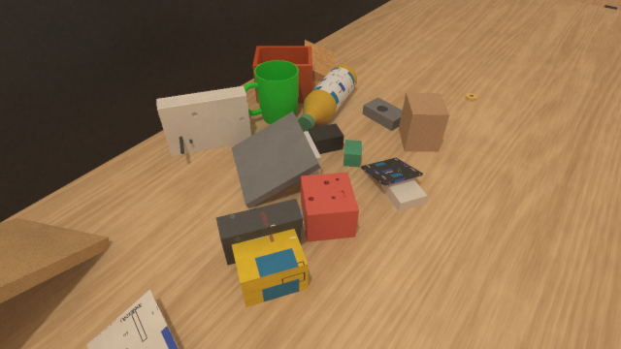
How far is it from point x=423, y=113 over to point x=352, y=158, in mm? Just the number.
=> 138
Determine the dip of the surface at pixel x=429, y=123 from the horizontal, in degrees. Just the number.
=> 90
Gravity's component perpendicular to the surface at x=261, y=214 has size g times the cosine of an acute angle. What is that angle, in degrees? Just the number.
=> 11
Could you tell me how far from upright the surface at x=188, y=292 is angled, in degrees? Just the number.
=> 90
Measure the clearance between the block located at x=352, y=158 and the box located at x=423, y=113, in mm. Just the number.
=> 79
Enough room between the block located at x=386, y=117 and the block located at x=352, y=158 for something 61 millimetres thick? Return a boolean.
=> True
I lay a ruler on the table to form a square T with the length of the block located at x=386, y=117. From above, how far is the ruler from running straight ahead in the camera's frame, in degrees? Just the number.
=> 49
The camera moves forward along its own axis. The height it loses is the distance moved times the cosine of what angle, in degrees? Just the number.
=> 47
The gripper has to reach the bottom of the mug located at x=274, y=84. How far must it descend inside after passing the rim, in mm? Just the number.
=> 96
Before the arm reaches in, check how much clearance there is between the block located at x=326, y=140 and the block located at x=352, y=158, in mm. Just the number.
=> 7
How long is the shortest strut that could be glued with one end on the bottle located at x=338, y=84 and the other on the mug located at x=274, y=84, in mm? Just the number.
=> 12
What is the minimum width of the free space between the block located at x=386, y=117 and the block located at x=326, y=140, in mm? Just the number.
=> 95
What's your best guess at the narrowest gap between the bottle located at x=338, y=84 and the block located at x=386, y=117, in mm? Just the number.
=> 40
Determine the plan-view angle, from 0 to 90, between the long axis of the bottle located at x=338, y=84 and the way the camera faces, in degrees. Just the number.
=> 25
